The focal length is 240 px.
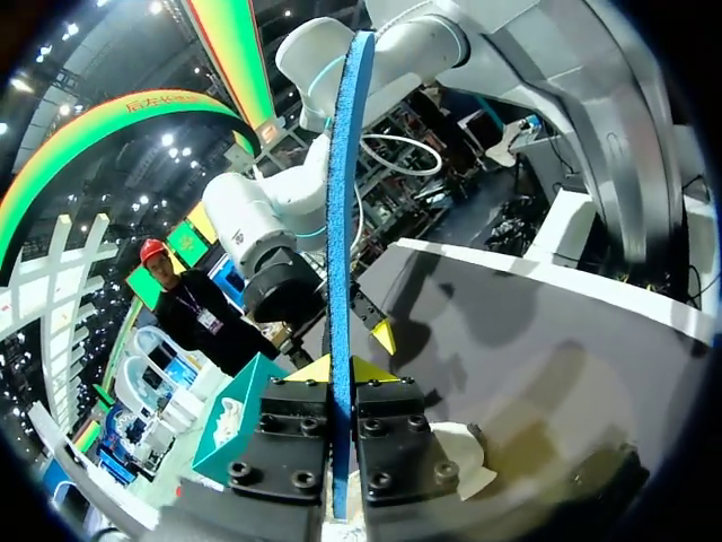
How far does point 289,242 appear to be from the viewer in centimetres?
31.6

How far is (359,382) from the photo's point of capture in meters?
0.085

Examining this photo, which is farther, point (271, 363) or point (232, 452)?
point (271, 363)

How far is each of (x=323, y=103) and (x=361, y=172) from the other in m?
2.072

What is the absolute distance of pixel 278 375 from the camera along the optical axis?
68.5 centimetres

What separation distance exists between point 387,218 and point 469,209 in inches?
36.37

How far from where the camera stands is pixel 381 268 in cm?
90.1

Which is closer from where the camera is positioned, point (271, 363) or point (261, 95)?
point (271, 363)

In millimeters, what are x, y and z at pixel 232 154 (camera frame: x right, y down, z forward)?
(-3375, -3267, 5564)

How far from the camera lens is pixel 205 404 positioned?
396.6 cm

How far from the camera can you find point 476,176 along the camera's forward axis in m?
2.596

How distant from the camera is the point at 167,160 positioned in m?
4.092

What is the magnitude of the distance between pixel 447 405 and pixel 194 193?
7329 millimetres

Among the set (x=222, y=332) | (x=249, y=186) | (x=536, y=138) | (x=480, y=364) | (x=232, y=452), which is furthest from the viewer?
(x=222, y=332)

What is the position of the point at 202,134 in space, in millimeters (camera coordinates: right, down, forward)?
(-3728, -3353, 4361)

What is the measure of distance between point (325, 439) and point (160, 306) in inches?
61.19

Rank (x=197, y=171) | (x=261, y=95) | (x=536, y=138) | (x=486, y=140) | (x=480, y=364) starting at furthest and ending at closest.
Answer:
(x=197, y=171), (x=261, y=95), (x=486, y=140), (x=536, y=138), (x=480, y=364)

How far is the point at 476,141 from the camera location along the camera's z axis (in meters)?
2.561

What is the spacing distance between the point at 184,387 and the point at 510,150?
6.422 metres

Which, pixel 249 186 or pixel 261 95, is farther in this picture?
pixel 261 95

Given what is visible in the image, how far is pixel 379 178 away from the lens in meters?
2.236

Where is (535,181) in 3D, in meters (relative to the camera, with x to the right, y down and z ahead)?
(1.640, -0.797, 1.569)

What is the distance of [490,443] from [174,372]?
20.023 ft
